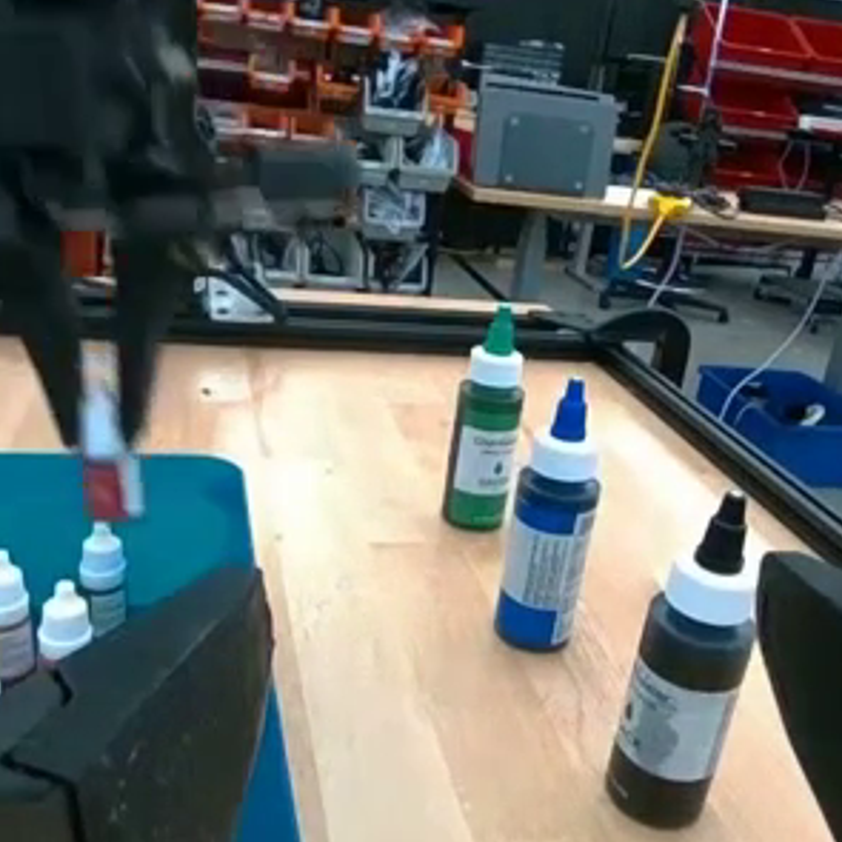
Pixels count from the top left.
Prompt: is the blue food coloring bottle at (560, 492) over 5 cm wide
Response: nope

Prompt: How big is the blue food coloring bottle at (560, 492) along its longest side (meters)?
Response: approx. 0.120 m

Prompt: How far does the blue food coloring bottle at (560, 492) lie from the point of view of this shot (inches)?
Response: approx. 14.9 in

